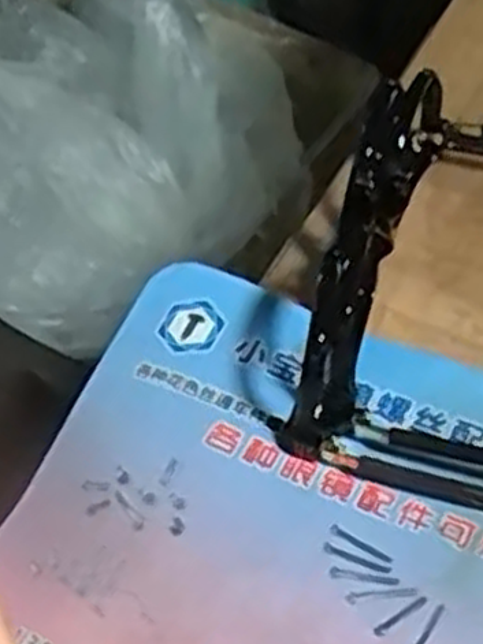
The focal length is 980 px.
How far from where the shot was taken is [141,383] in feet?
1.074

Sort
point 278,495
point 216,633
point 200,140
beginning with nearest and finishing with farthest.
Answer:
point 216,633, point 278,495, point 200,140

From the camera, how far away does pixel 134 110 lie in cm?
94.5

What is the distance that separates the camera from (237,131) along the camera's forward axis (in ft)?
3.258

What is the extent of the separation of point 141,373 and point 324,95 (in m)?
0.757

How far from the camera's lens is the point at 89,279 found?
0.808m

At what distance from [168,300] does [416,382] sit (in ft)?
0.292

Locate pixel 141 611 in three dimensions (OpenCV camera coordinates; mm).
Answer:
(-29, 83, 273)

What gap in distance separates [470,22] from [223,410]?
0.203 m

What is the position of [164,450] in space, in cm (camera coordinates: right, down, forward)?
(-2.4, 4.1, 31.0)

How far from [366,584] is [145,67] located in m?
0.729

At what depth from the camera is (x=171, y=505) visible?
0.297 m

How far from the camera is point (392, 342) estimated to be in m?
0.329

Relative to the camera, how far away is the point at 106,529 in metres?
0.294

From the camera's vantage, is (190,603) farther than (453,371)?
No

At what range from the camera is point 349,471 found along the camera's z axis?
300 millimetres

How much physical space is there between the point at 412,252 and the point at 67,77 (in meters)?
0.678

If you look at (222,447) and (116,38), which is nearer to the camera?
(222,447)

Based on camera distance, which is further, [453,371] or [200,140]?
[200,140]

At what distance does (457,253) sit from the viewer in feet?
1.170

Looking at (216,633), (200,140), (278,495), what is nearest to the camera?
(216,633)

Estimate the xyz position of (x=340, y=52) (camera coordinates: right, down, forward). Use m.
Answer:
(0.105, -0.276, 1.080)

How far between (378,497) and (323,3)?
3.024 ft
